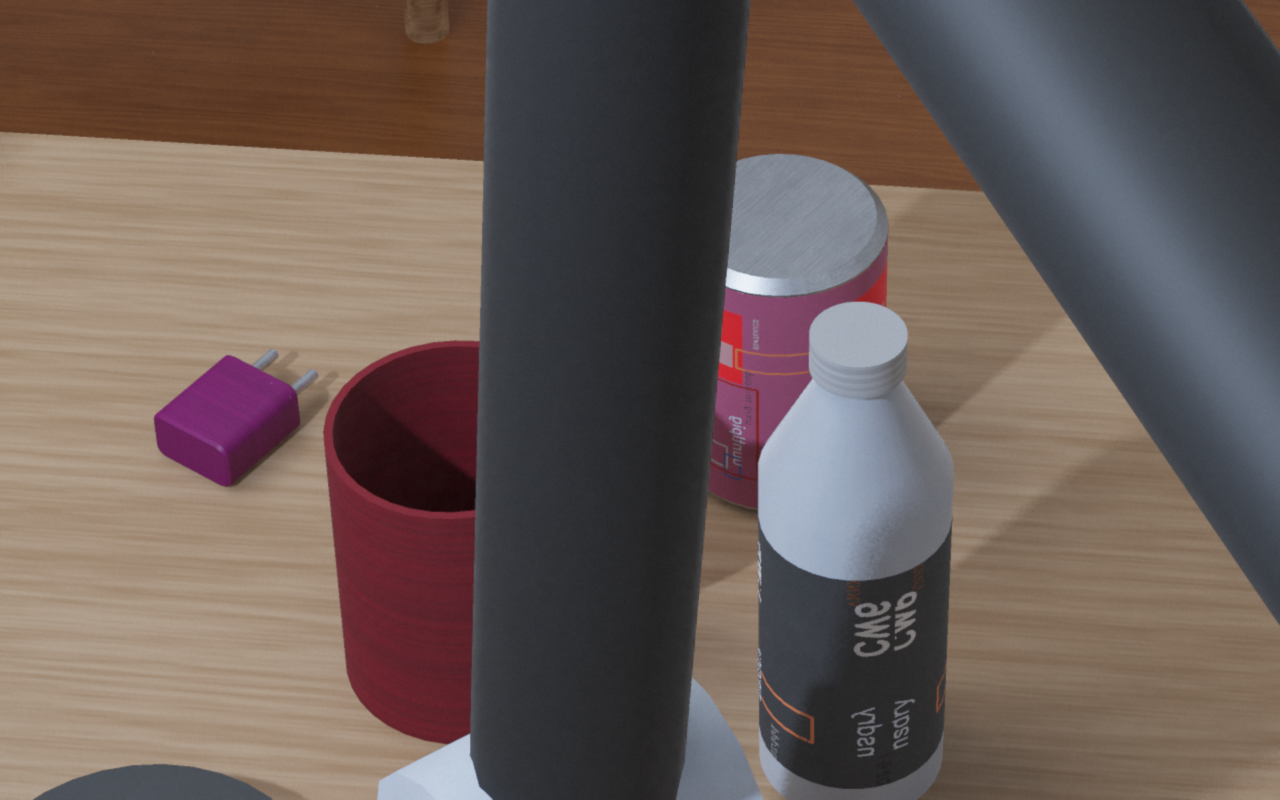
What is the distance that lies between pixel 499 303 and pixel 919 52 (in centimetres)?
26.1

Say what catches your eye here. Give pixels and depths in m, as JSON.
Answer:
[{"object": "bottle", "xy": [854, 573], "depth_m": 1.318}]

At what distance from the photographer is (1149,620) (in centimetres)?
146.0

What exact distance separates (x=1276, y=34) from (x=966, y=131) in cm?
193.1

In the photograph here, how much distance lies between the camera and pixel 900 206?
1.624 meters

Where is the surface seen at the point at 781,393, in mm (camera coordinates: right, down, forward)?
(49, -2, 1458)

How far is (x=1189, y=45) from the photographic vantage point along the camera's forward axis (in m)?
0.781

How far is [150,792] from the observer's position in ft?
4.525

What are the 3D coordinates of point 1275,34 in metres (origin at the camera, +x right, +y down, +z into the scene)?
(0.404, -0.232, 2.692)

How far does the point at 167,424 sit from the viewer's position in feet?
4.972

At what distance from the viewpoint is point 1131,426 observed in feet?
5.024

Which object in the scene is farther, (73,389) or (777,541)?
(73,389)

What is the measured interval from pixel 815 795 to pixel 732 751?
179mm

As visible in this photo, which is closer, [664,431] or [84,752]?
[664,431]

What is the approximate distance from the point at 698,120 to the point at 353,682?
492 mm

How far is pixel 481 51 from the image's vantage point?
8.847ft

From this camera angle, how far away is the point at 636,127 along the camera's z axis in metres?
0.981
